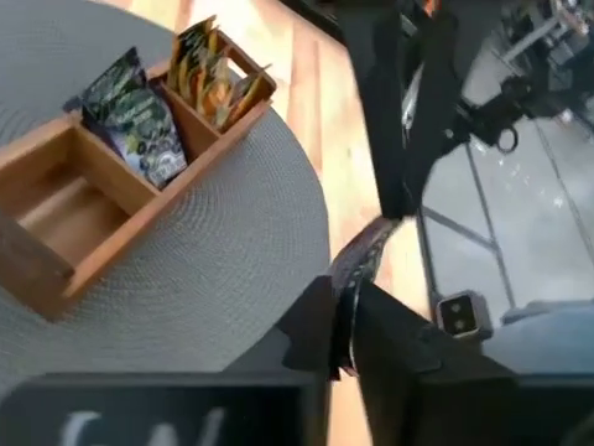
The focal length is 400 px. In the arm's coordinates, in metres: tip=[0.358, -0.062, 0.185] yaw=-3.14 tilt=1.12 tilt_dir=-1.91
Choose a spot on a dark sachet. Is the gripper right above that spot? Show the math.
Dark sachet: at (355, 263)
Where the gripper would land: (142, 425)
Error right in the image ≈ -0.002 m
Error up in the image ≈ 0.005 m
Image right, in the arm's axes = (cos(yaw), sin(yaw)) = (cos(-3.14), sin(-3.14)) = (-1.000, -0.002)
Image up, in the arm's axes = (-sin(yaw), cos(yaw)) = (0.002, -1.000)
Move = error right × image right + error up × image up = -0.002 × (-1.000, -0.002) + 0.005 × (0.002, -1.000) = (0.002, -0.005) m
Target = tip + move = (0.358, -0.062) + (0.002, -0.005) = (0.360, -0.067) m
Length of the move = √(0.002² + (-0.005)²) = 0.005 m
Lined up (within 0.02 m)? 0.005 < 0.02, so yes
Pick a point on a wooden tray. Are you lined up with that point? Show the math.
Wooden tray: at (43, 211)
Where the gripper would land: (142, 425)
Error right in the image ≈ -0.093 m
Error up in the image ≈ 0.106 m
Image right, in the arm's axes = (cos(yaw), sin(yaw)) = (cos(-3.14), sin(-3.14)) = (-1.000, -0.002)
Image up, in the arm's axes = (-sin(yaw), cos(yaw)) = (0.002, -1.000)
Move = error right × image right + error up × image up = -0.093 × (-1.000, -0.002) + 0.106 × (0.002, -1.000) = (0.093, -0.106) m
Target = tip + move = (0.358, -0.062) + (0.093, -0.106) = (0.451, -0.168) m
Length of the move = √(0.093² + (-0.106)²) = 0.141 m
Lined up (within 0.02 m)? 0.141 ≥ 0.02, so no
